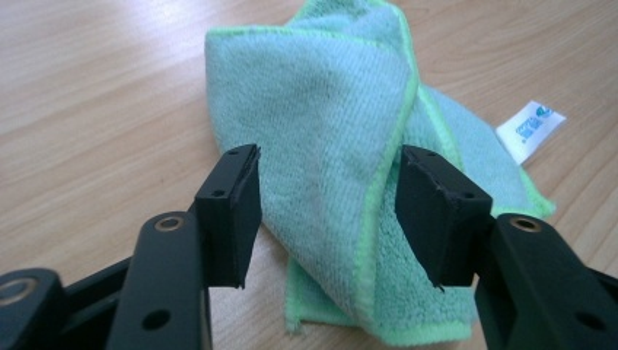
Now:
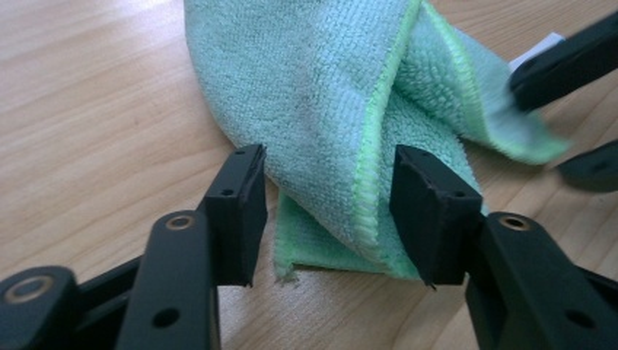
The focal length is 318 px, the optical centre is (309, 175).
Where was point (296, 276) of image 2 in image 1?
[303, 331]
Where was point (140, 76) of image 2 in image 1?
[165, 134]
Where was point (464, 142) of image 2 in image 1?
hidden
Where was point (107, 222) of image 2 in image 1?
hidden
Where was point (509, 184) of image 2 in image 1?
hidden
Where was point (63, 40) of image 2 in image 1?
[96, 97]
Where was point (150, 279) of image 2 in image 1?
on the gripper
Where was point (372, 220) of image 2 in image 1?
[368, 299]
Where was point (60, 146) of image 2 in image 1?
[96, 202]
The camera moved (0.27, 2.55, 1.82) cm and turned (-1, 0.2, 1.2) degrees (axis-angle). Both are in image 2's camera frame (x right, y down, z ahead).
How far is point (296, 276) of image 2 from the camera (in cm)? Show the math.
Same point in image 1: (303, 331)
Lens distortion: small
Without the rotation = (303, 331) rotated by (1, -0.2, -1.2) degrees = (305, 324)
Parallax in y = 324 - 276 = 48 px
Pixels from centre = 324 - 175 = 149 px
Depth = (focal length × move down - pixels from centre × move ahead) / parallax = (318 × 2.55 - 149 × 1.82) / 48 = (810.9 - 271.18) / 48 = 539.72 / 48 = 11.2 cm
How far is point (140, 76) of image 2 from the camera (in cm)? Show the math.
Same point in image 1: (165, 134)
Lens distortion: small
Without the rotation = (165, 134) rotated by (1, -0.2, -1.2) degrees = (162, 131)
Parallax in y = 131 - 76 = 55 px
Pixels from centre = 131 - 175 = -44 px
Depth = (focal length × move down - pixels from centre × move ahead) / parallax = (318 × 2.55 - (-44) × 1.82) / 55 = (810.9 - (-80.08)) / 55 = 890.98 / 55 = 16.2 cm
